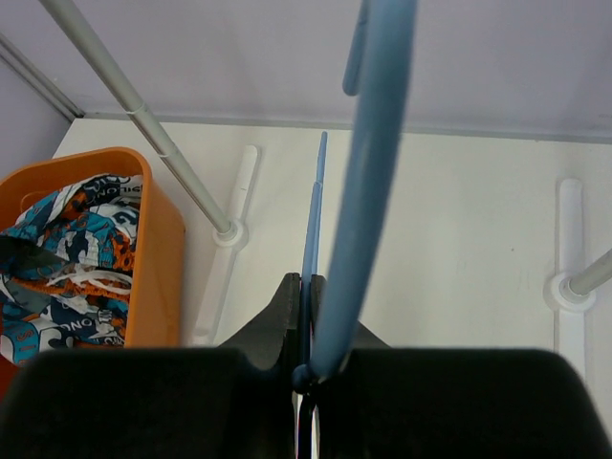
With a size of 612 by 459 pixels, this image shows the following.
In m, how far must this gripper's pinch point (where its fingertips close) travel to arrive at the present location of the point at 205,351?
0.116

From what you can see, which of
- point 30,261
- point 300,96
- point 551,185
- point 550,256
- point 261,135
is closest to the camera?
point 30,261

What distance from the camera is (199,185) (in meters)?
0.502

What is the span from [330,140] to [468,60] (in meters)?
0.266

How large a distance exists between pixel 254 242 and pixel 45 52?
0.564m

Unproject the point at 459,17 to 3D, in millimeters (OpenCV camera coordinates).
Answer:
(200, -289, 495)

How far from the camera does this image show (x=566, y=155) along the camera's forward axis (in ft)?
2.016

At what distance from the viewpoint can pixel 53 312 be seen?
513 millimetres

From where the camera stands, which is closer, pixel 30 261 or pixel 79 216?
pixel 30 261

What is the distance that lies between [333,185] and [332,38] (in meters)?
0.235

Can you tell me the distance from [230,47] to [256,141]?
0.179 metres

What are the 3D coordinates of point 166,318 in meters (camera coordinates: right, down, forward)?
(-0.206, 0.123, 0.537)

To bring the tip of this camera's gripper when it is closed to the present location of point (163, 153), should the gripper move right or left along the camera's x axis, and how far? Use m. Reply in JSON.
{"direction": "left", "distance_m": 0.164}

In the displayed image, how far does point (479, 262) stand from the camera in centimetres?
56.5

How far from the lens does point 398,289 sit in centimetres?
56.9

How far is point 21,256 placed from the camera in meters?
0.450

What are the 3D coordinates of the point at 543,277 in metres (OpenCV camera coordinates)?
(0.340, 0.064, 0.539)

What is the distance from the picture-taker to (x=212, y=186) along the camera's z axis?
710 millimetres

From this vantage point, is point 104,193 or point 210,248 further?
point 210,248

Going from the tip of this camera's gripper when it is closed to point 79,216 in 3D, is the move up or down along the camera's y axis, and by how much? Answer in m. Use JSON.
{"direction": "up", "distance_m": 0.043}

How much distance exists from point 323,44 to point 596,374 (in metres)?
0.594

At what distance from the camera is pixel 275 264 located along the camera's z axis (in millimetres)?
620

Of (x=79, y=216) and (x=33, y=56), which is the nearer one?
(x=79, y=216)

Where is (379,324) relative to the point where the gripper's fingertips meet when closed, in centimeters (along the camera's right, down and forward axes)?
(10.4, 11.5, 40.2)

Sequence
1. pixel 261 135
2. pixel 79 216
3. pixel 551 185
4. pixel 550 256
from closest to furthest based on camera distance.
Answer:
pixel 79 216 < pixel 550 256 < pixel 551 185 < pixel 261 135

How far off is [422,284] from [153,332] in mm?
387

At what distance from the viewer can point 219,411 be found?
0.099 feet
